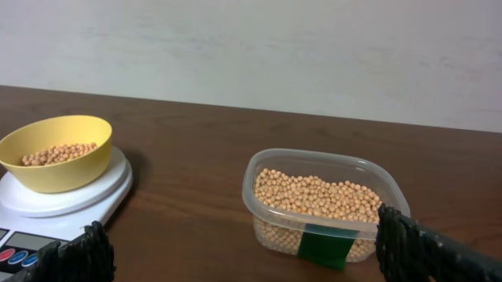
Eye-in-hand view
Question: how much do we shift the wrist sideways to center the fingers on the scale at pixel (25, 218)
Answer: About 8.9 inches to the left, I think.

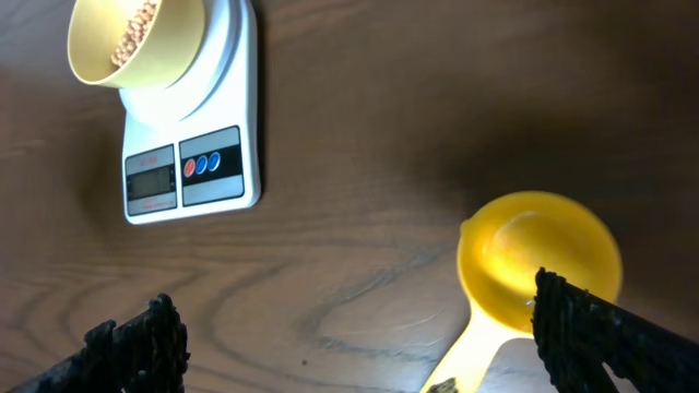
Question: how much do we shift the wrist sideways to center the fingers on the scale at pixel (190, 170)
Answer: About 5.1 inches to the left, I think.

